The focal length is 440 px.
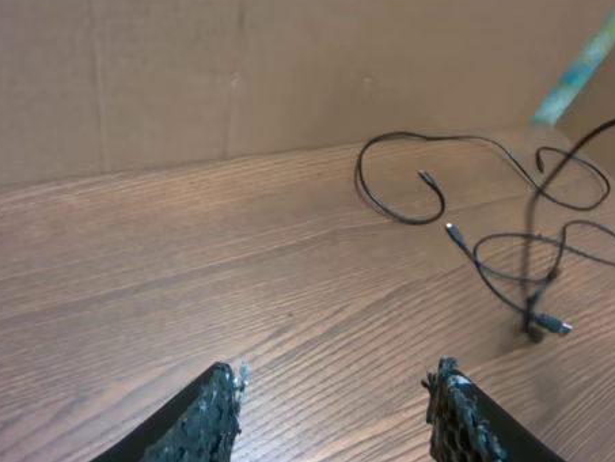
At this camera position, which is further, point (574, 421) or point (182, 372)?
point (574, 421)

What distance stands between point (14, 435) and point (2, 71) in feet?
1.004

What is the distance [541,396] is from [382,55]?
463 millimetres

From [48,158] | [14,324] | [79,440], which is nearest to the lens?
[79,440]

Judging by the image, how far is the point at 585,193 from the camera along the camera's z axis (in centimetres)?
76.8

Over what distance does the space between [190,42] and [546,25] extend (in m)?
0.581

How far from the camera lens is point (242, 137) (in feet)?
1.924

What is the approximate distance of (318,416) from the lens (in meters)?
0.396

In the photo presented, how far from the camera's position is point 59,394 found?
0.364 metres

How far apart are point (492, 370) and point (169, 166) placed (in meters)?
0.451

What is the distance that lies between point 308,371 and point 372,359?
69mm

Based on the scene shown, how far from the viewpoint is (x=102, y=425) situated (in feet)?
1.166

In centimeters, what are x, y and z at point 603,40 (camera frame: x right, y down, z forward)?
(57.0, -36.8, 80.0)

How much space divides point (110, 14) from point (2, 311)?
0.280m

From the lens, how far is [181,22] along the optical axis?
0.446 meters

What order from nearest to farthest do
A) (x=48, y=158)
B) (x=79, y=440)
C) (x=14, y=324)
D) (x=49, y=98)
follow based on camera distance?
(x=79, y=440) → (x=14, y=324) → (x=49, y=98) → (x=48, y=158)

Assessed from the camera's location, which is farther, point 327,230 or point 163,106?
point 327,230

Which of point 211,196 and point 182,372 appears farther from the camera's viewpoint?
point 211,196

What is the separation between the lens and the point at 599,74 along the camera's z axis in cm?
83.4

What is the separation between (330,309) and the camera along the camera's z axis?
47.7 centimetres

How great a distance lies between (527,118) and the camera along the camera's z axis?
2.909 ft

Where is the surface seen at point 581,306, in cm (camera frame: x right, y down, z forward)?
(37.2, 10.2, 56.8)

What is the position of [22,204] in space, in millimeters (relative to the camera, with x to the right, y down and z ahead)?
(-294, -27, 477)
